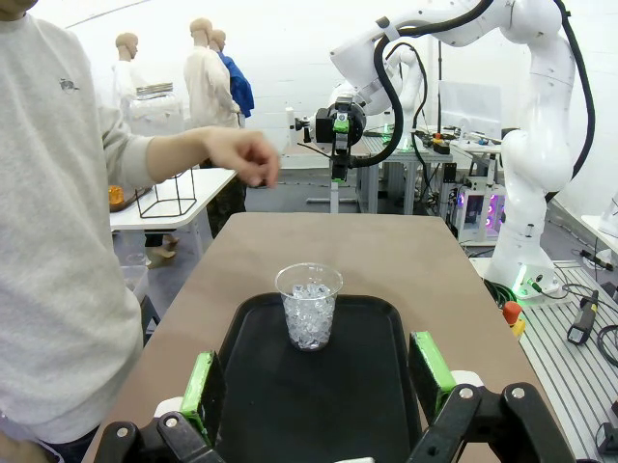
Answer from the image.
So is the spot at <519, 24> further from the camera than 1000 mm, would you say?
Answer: nope
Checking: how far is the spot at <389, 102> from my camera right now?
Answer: 684 mm
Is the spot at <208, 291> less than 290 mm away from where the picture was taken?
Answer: nope
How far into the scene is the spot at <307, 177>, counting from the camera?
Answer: 4125 mm
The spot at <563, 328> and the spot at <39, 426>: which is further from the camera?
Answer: the spot at <563, 328>
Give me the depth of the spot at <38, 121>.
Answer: 296 mm
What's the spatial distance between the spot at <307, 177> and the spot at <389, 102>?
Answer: 3496 mm
